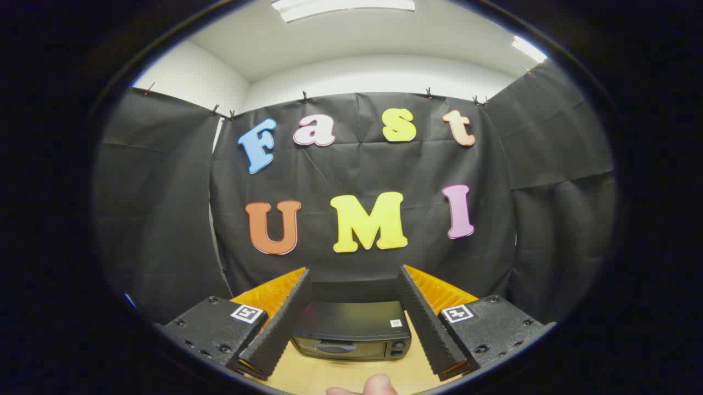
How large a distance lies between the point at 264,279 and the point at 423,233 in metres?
0.857

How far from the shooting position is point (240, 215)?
80.7 cm

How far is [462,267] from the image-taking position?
0.762 metres

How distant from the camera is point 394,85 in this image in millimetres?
1064

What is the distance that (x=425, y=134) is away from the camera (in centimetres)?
89.2

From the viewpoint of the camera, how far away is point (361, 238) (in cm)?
81.0

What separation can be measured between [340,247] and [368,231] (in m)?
0.159

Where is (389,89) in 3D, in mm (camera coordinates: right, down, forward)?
(244, -941, 1038)

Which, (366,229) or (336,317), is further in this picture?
(366,229)

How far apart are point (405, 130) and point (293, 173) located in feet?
2.178

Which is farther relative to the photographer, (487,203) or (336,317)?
(487,203)

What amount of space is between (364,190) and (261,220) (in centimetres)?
55.7

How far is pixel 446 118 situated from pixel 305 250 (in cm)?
117.8

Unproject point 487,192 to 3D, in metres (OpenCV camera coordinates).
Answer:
(0.748, -0.051, 0.806)

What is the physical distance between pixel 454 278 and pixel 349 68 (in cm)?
199.9

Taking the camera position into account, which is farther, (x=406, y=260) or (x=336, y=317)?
(x=406, y=260)

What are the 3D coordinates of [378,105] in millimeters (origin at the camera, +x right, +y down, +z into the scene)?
(133, -657, 914)

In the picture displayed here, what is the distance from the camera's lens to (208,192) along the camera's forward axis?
0.762 metres

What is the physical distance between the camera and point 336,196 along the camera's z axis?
85.4 cm

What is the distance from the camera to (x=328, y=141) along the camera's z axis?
88.7 cm

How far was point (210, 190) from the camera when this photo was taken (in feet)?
2.541
